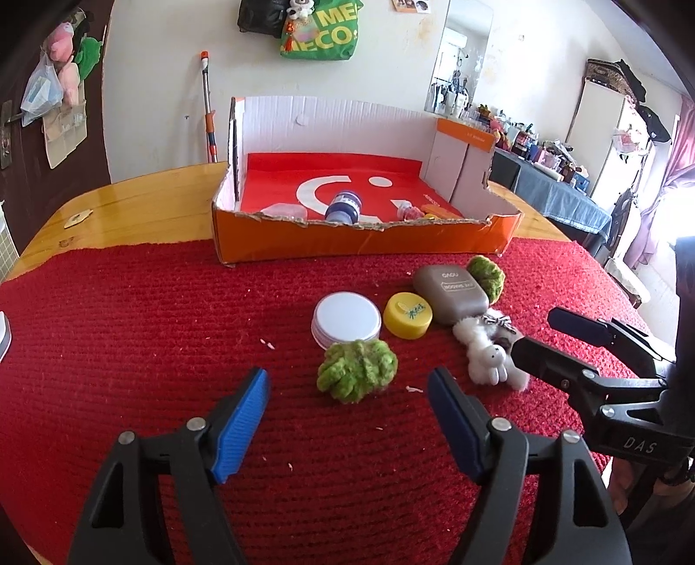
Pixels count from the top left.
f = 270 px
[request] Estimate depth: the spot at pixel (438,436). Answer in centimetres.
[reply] 11.5 centimeters
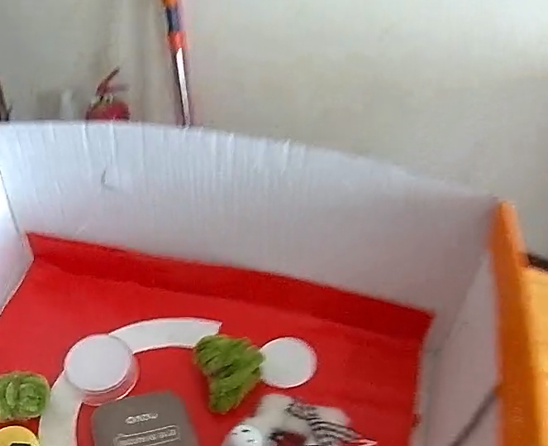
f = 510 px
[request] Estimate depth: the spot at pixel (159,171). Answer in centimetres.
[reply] 26.9 centimeters
